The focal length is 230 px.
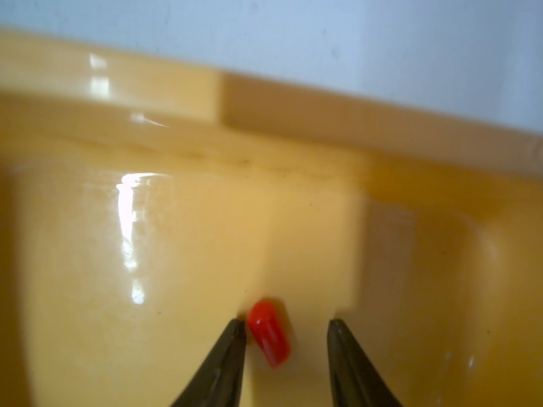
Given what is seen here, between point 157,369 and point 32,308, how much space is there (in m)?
0.05

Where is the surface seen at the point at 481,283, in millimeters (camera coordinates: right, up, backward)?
(96, -34, -100)

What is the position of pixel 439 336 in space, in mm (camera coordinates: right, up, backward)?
(79, -58, -103)

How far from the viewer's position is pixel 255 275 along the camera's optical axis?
9.3cm

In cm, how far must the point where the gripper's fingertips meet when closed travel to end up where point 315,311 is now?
1.6

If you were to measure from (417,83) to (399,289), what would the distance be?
8.0 cm

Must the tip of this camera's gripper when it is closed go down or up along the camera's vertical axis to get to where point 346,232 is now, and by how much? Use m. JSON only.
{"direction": "up", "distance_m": 0.039}

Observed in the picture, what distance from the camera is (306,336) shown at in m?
0.10

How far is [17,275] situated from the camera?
8.6cm

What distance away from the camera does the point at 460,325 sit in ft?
0.34

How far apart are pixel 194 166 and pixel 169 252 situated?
32mm

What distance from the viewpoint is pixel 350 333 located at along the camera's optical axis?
82 mm

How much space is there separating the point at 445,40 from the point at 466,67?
13 millimetres

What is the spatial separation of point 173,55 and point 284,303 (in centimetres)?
9.6

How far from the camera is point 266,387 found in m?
0.10

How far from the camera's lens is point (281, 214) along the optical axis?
0.293ft

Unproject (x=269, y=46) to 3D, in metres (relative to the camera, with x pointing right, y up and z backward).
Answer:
(-0.001, 0.052, -0.081)

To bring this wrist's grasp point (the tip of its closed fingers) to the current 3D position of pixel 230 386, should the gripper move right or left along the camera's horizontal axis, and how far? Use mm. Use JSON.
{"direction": "left", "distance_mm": 19}

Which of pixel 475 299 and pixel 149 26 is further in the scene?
pixel 475 299

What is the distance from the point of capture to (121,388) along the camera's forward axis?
9.6 centimetres

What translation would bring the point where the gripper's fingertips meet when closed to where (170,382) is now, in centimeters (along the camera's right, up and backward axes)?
(-4.7, -2.0, -0.3)

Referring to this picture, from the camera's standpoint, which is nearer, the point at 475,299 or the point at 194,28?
the point at 194,28

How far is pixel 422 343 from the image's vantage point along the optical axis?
0.339 feet
